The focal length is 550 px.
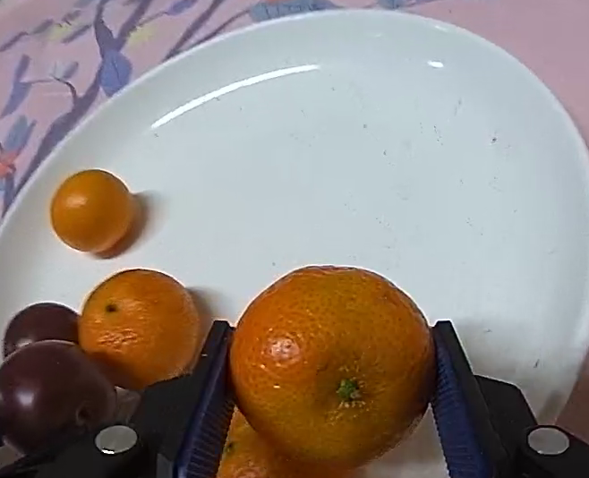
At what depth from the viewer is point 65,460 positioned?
0.076 meters

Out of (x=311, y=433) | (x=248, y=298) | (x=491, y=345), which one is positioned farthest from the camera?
(x=248, y=298)

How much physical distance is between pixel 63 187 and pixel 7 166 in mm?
152

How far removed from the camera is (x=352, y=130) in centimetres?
23.8

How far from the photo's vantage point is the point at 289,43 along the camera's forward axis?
26.2cm

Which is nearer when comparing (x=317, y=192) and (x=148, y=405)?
(x=148, y=405)

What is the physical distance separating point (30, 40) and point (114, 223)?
33.6 centimetres

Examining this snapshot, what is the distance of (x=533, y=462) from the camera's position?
2.87 inches

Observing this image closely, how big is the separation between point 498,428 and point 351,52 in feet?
0.661

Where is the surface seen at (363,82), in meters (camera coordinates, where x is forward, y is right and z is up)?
(0.243, 0.031, 0.071)

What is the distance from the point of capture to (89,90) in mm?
359

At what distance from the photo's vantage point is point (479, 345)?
0.162 meters

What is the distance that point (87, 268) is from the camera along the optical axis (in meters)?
0.251

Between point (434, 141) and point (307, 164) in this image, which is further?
point (307, 164)

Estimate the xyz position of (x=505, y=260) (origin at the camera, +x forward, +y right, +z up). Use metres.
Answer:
(0.174, 0.070, -0.008)

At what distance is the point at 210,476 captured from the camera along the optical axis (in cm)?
9.1

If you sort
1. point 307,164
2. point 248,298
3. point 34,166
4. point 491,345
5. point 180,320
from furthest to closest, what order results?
point 34,166, point 307,164, point 248,298, point 180,320, point 491,345

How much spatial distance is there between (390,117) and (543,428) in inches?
6.89

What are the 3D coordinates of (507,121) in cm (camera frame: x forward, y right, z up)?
(19.4, 8.0, 4.4)

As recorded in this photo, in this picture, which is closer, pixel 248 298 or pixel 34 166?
pixel 248 298

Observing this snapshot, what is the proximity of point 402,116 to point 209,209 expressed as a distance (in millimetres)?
94

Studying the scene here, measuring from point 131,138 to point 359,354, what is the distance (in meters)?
0.215

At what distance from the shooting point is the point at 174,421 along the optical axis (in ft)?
0.289
